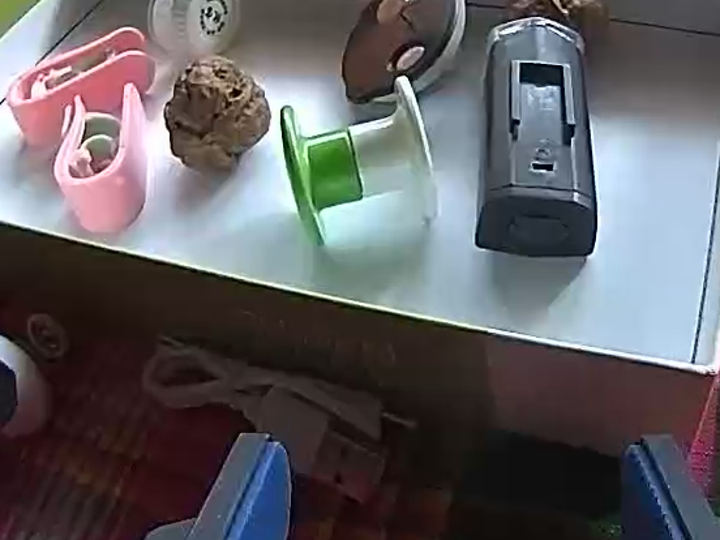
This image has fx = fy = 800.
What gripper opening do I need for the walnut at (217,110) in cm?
~2.8 cm

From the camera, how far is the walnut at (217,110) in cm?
~19.4 cm

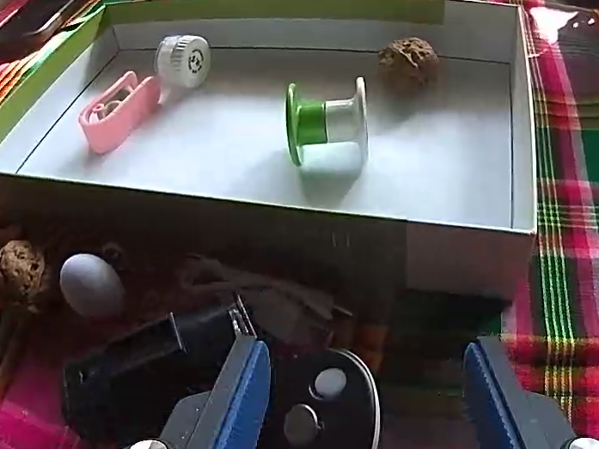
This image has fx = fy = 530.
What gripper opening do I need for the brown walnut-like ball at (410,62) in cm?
~2.7 cm

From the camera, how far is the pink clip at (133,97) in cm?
~23.3 cm

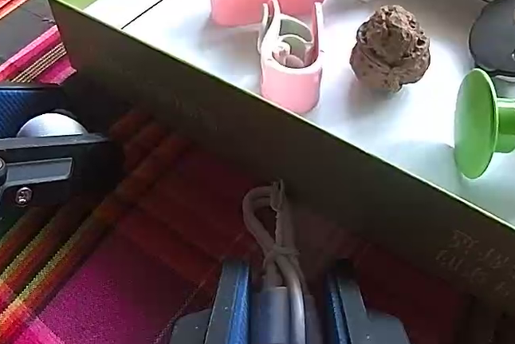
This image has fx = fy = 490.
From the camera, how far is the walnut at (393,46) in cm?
~15.3 cm

